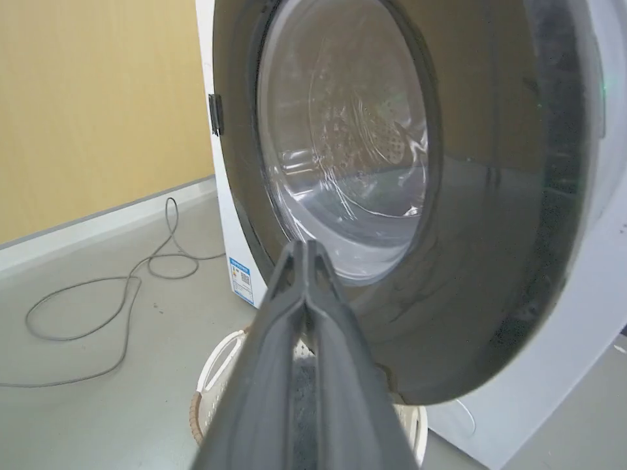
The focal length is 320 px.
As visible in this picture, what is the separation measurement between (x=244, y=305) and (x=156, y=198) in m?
0.596

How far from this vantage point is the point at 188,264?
36.05 inches

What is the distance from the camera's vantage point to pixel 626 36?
0.742 ft

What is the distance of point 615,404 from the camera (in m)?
0.609

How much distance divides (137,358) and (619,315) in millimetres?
768

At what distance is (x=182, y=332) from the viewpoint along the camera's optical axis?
0.713 m

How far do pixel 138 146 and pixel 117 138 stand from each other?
6.7 centimetres

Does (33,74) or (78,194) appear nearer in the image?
(33,74)

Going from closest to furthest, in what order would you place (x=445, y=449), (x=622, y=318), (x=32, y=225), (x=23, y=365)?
1. (x=622, y=318)
2. (x=445, y=449)
3. (x=23, y=365)
4. (x=32, y=225)

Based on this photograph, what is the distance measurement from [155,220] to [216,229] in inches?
9.51

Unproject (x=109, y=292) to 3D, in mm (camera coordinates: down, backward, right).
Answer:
(152, -806, -534)

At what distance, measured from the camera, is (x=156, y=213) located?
3.742 feet

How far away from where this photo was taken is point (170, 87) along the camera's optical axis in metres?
0.999

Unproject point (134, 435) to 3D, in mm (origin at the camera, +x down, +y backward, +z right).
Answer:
(344, -522, -306)

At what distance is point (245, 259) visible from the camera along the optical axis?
676 millimetres

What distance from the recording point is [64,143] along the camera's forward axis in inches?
33.18

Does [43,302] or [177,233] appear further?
[177,233]

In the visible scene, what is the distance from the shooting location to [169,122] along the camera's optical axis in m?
1.043

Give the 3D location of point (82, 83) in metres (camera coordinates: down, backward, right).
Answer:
(-0.412, -0.817, -0.625)

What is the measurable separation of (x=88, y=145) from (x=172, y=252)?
1.284ft

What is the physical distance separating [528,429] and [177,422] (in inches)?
21.31

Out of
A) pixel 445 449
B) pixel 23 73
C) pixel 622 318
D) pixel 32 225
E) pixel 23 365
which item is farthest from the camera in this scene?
pixel 32 225

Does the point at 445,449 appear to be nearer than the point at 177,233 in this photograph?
Yes
